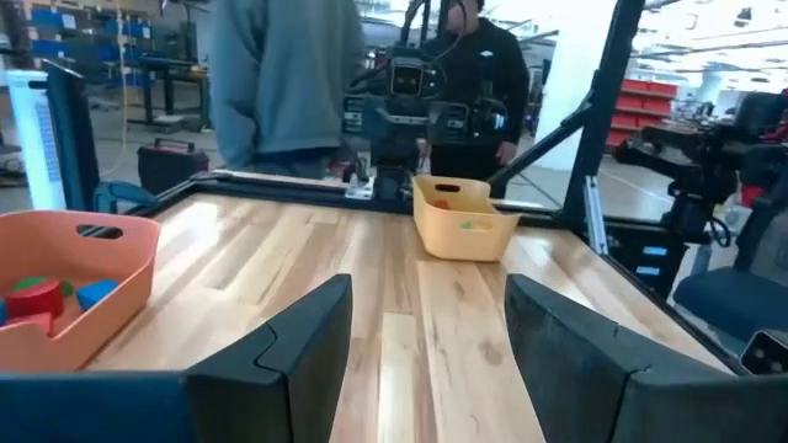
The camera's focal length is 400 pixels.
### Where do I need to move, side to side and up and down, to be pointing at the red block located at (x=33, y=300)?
12.7 in left, 4.8 in down.

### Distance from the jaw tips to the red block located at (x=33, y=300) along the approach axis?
7.9 in.

